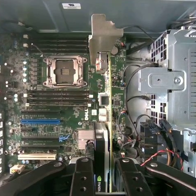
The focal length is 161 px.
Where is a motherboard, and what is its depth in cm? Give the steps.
Position in the image: (58, 122)
Edges: (3, 103), (124, 103)
Size in pixels = 124 − 3 = 121 px
Real size ≈ 28.3 cm
Depth = focal length × real size / size in pixels = 161 × 28.3 / 121 = 37.7 cm
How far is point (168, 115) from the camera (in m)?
0.30
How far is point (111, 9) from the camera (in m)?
0.28
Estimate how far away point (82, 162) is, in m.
0.10
